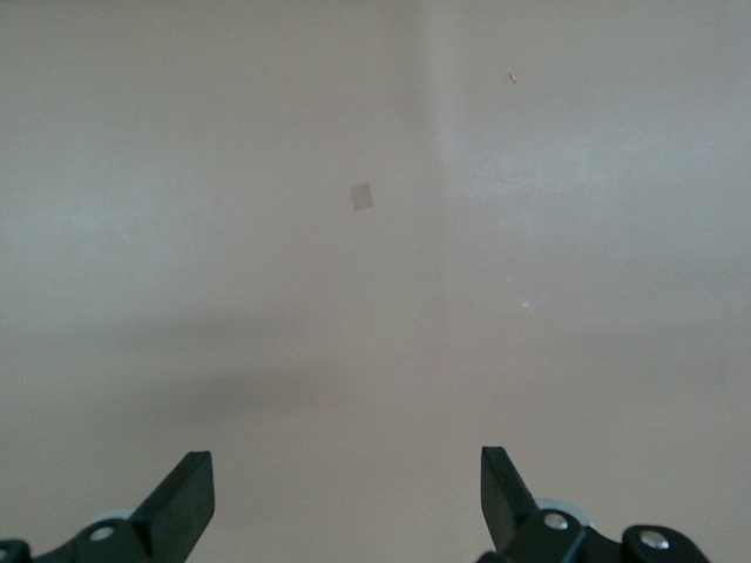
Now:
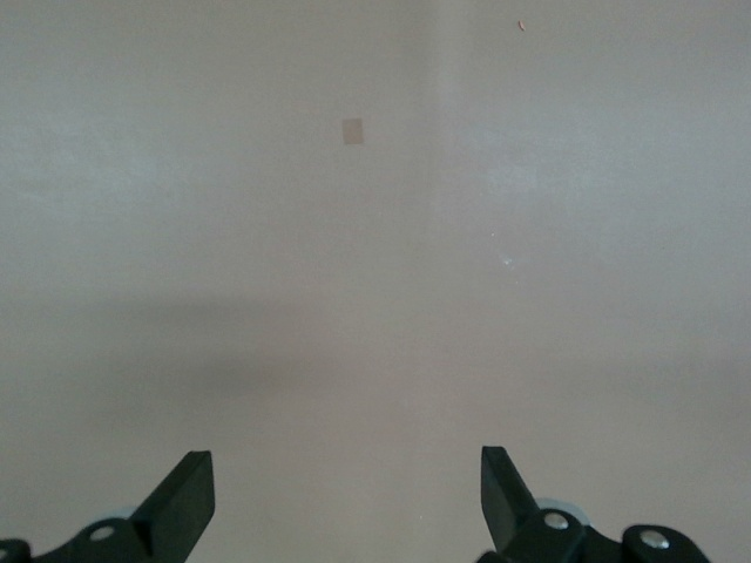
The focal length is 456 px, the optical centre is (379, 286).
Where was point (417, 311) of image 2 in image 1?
[442, 362]
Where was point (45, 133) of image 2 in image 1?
[69, 231]
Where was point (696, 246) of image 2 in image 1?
[711, 269]
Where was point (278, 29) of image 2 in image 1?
[280, 109]
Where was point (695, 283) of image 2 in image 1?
[714, 304]
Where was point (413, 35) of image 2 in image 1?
[410, 99]
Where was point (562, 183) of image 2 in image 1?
[571, 223]
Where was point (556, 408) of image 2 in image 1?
[591, 442]
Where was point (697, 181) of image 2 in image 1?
[704, 205]
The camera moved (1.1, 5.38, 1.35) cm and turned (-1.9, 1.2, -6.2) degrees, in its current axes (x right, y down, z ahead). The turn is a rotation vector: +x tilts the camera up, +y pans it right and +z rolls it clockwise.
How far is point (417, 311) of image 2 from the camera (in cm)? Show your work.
Same point in image 1: (442, 362)
Lens distortion: small
Corrected for the turn = (442, 362) rotated by (1.9, -1.2, 6.2) degrees = (424, 352)
Disparity in y = 352 - 311 = 41 px
Pixels from centre = 352 - 286 = 66 px
Depth = (focal length * move down - pixels from centre * move ahead) / disparity = (456 * 5.38 - 66 * 1.35) / 41 = (2453.28 - 89.1) / 41 = 2364.18 / 41 = 57.7 cm
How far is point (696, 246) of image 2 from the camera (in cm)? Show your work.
Same point in image 1: (711, 269)
Lens distortion: small
Corrected for the turn = (711, 269) rotated by (1.9, -1.2, 6.2) degrees = (697, 289)
Disparity in y = 289 - 246 = 43 px
Pixels from centre = 289 - 286 = 3 px
Depth = (focal length * move down - pixels from centre * move ahead) / disparity = (456 * 5.38 - 3 * 1.35) / 43 = (2453.28 - 4.05) / 43 = 2449.23 / 43 = 57.0 cm
